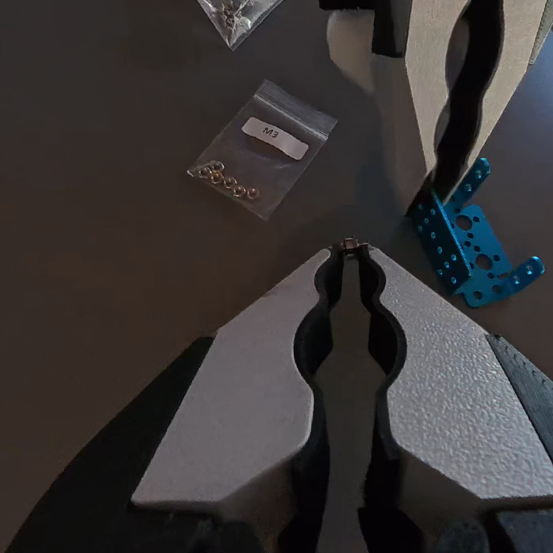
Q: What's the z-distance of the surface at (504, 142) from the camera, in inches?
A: approximately 8.6 in
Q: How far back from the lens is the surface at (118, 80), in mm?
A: approximately 216 mm
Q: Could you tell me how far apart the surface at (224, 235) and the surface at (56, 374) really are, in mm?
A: approximately 76 mm
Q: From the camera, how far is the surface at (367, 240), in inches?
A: approximately 7.5 in
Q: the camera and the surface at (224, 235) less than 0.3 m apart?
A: yes
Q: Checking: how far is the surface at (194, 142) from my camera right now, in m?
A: approximately 0.205 m
